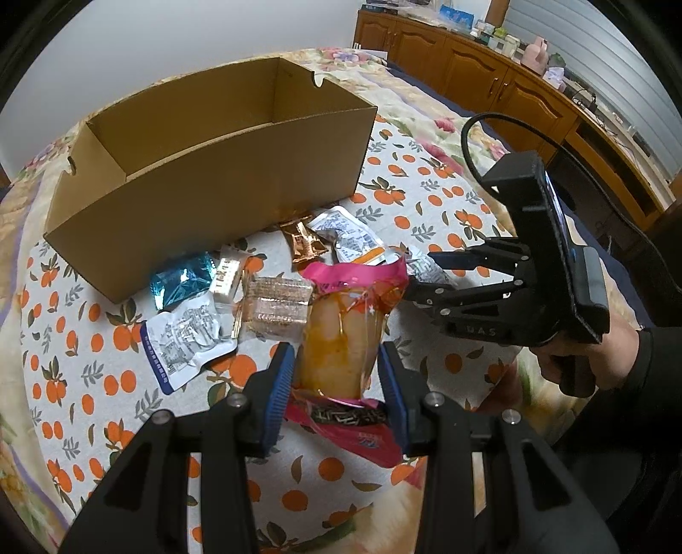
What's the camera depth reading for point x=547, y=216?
10.3 centimetres.
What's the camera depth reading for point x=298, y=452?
17.5 centimetres.
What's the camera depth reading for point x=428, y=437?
6.4 centimetres.
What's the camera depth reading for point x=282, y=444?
17.6 centimetres.
